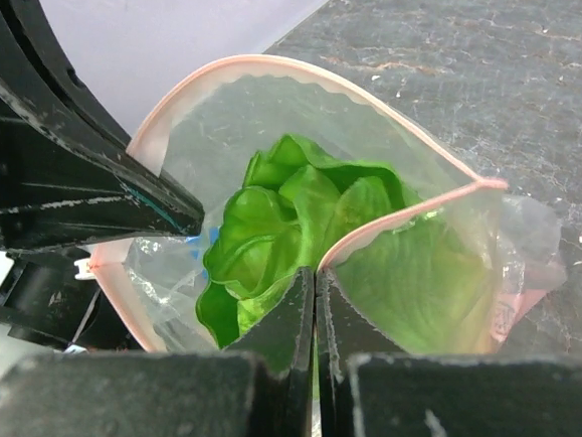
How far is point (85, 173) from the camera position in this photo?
0.176 m

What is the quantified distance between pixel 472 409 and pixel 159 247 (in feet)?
0.689

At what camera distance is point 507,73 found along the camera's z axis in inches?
19.06

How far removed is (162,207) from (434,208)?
0.381ft

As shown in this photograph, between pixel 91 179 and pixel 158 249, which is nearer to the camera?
pixel 91 179

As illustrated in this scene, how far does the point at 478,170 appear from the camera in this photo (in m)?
0.437

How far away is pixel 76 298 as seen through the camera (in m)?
0.394

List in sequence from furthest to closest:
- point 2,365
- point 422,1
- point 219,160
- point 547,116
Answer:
point 422,1 → point 2,365 → point 547,116 → point 219,160

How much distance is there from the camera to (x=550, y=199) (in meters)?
0.394

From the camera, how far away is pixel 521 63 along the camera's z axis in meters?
0.483

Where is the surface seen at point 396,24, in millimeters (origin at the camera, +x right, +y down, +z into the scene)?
(146, -266, 592)

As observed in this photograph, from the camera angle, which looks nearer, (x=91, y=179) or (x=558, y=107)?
(x=91, y=179)

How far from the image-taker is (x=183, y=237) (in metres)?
0.223

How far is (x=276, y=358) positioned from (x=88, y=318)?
1.363ft

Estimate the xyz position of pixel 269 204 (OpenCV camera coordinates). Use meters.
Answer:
(-0.008, -0.005, 0.177)

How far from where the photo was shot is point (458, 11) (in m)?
0.562

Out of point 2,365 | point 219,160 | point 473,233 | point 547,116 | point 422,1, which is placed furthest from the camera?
point 422,1

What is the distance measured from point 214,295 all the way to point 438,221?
10.6 cm

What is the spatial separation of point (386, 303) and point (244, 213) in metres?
0.067

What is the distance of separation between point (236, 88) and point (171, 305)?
11.4 centimetres

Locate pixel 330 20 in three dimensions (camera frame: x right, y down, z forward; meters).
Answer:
(0.059, -0.293, 0.646)

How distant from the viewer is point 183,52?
2.217 ft
